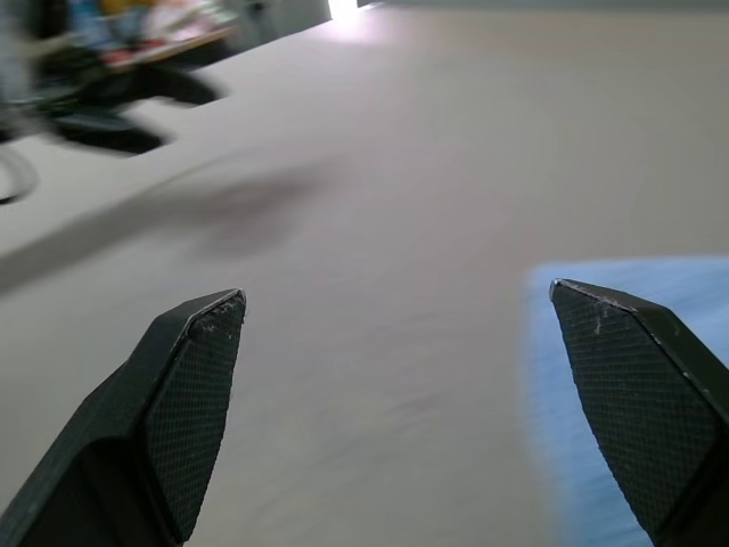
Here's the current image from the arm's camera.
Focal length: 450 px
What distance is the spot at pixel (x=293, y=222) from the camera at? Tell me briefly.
Depth: 33 cm.
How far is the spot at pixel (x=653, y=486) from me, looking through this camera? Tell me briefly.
Estimated at 7 cm.
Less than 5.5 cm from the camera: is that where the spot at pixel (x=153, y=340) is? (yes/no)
no
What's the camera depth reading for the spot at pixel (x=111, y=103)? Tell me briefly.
It's about 32 cm away.
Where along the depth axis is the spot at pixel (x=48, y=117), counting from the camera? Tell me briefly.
The camera is 30 cm from the spot at pixel (x=48, y=117).
